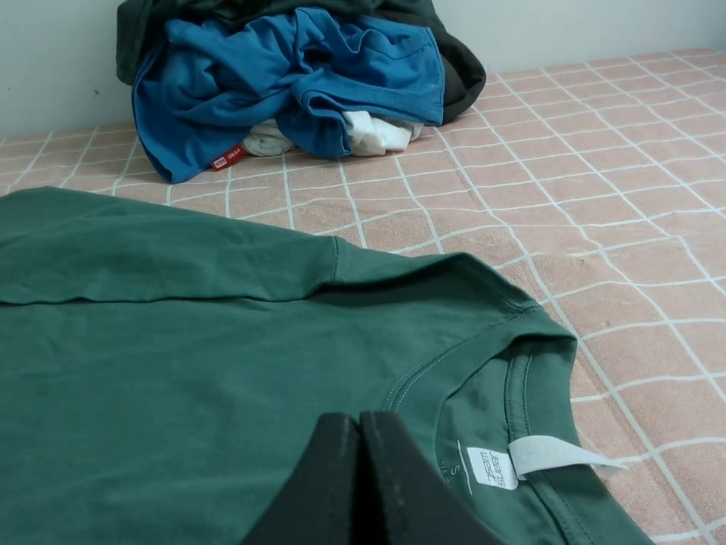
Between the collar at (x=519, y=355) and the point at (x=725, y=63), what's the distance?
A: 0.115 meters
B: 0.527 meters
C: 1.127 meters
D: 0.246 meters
B

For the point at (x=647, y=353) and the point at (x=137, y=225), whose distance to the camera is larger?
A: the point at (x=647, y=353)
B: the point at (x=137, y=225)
B

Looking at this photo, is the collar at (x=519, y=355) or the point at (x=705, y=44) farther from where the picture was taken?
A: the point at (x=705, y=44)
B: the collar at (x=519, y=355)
A

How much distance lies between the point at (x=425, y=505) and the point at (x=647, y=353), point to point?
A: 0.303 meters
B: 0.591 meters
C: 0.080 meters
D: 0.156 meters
A

